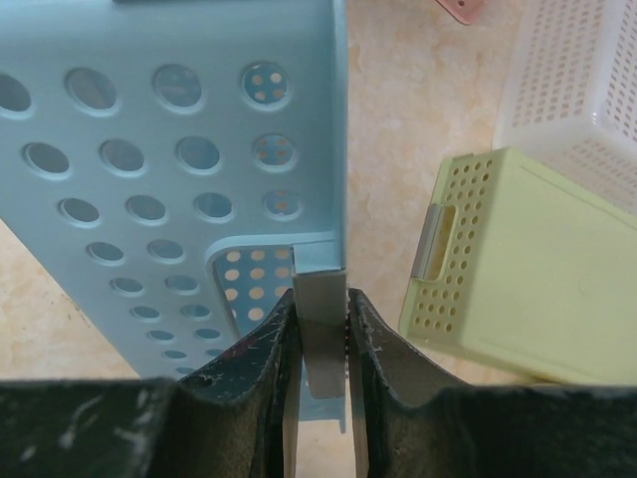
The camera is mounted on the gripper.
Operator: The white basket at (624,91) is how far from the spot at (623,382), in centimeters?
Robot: 30.0 cm
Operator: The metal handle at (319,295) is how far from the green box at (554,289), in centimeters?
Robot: 36.4 cm
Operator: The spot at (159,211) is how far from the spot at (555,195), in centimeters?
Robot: 39.8 cm
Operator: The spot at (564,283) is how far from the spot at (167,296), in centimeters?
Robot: 38.6 cm
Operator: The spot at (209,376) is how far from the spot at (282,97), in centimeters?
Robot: 5.8 cm
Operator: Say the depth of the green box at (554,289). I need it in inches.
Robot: 15.7 in
